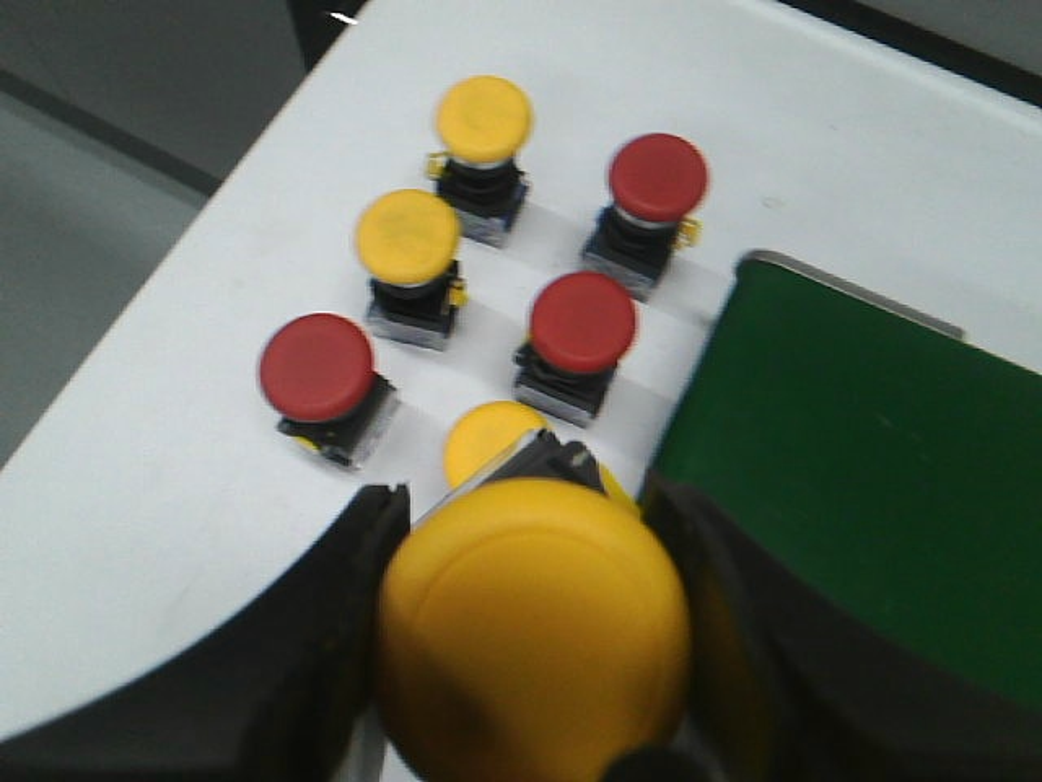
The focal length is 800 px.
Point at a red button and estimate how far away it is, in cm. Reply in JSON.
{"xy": [316, 365], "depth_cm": 26.5}
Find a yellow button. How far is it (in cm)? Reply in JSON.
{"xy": [485, 113], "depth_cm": 30.4}
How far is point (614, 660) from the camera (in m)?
0.09
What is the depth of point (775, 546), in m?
0.26
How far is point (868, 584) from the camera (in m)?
0.25
